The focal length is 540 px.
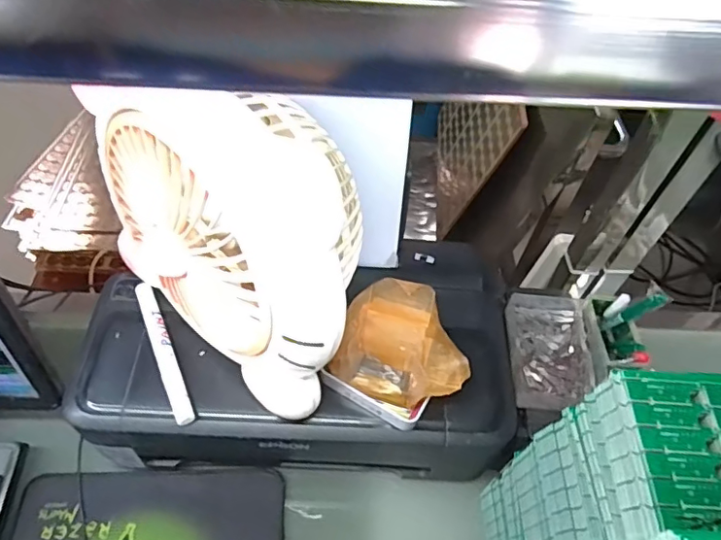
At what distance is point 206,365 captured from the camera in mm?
483

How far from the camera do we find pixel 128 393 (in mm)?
468

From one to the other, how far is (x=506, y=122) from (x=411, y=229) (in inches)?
14.90

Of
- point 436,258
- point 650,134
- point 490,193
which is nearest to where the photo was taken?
point 650,134

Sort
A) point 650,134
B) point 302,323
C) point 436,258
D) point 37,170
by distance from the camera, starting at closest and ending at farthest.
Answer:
point 302,323, point 650,134, point 436,258, point 37,170

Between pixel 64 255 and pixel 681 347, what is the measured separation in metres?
1.236

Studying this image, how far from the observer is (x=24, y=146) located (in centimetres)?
141.5

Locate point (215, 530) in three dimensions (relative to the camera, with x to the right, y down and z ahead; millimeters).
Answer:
(-143, 257, 531)

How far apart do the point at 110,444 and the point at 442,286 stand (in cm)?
34.7

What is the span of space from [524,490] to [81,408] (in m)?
0.384

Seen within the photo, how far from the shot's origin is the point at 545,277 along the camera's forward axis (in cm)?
65.7

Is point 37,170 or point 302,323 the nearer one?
point 302,323

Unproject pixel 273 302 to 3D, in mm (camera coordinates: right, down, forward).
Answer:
(-57, 21, 351)

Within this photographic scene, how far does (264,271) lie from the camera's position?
1.125ft

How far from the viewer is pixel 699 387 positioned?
296mm

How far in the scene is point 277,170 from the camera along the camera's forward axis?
331 millimetres

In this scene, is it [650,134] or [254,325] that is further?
[650,134]

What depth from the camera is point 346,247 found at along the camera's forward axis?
1.267 ft

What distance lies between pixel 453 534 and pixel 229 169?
0.485 meters

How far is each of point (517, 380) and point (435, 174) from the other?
3.505ft

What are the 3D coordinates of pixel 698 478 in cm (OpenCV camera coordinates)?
(16.7, 10.3, 26.6)

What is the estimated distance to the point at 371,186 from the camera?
0.559m

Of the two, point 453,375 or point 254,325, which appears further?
point 453,375
